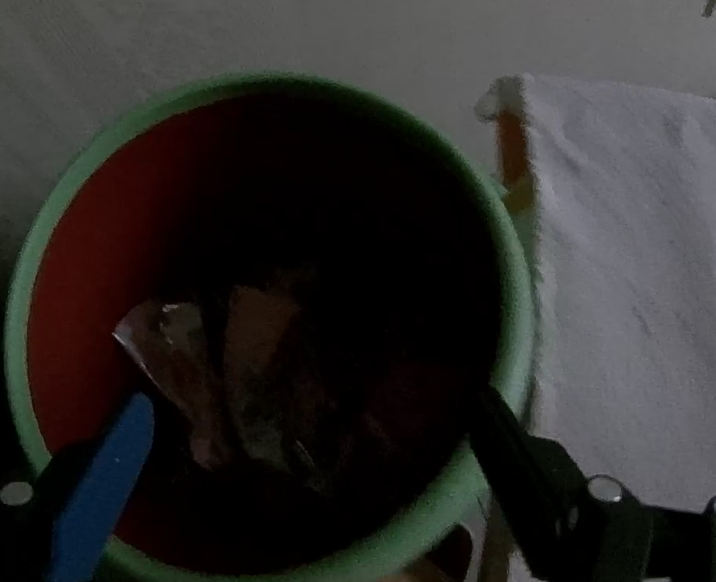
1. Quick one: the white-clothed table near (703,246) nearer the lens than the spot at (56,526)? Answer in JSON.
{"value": false}
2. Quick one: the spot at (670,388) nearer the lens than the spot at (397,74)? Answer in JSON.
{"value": true}
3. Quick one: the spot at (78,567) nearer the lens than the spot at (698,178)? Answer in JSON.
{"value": true}
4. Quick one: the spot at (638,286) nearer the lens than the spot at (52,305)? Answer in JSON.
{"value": true}
